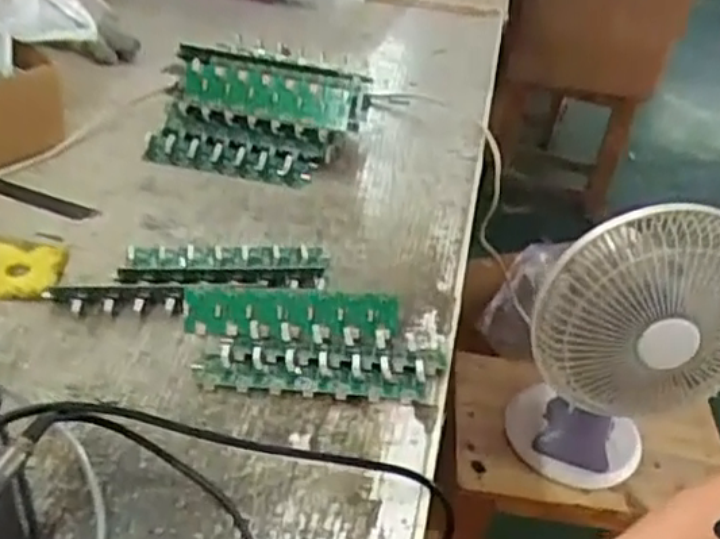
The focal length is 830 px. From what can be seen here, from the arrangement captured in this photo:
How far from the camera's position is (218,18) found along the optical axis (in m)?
0.969

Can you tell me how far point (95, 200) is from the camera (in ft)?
2.050

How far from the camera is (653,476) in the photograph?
2.869 feet

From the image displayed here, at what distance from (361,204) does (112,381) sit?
0.258 metres

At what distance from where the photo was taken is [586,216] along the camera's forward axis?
77.39 inches

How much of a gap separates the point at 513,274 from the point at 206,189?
725 mm

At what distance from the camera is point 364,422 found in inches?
18.73

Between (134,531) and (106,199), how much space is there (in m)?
0.307

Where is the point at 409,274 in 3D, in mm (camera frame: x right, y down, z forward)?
(35, 5, 594)

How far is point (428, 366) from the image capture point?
1.669 ft

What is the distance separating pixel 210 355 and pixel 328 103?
0.819 feet

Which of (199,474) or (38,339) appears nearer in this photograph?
(199,474)

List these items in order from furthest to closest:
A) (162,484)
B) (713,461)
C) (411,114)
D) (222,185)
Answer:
(713,461) → (411,114) → (222,185) → (162,484)

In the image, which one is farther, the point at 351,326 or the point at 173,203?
the point at 173,203

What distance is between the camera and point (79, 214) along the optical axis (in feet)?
1.999

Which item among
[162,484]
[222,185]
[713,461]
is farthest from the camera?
[713,461]

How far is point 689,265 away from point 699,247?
0.016 m

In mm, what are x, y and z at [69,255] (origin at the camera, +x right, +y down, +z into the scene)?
(-200, -9, 568)

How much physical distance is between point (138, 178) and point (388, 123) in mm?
237

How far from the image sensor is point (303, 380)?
0.489 metres

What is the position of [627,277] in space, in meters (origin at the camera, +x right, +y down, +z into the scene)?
(0.220, 0.009, 0.701)

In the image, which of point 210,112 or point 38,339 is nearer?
point 38,339

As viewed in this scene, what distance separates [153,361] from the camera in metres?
0.493
